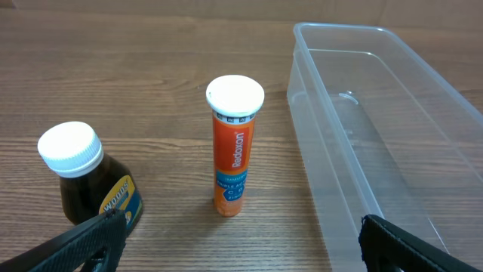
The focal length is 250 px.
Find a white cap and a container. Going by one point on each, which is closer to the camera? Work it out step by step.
White cap: pixel (69, 146), depth ≈ 13.8 cm
Container: pixel (388, 125), depth ≈ 31.5 cm
Depths: 13.8 < 31.5
Closer: white cap
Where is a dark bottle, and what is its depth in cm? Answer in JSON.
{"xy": [98, 185], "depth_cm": 16.0}
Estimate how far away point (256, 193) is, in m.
0.252
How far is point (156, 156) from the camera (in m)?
0.276
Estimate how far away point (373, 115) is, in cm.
34.1
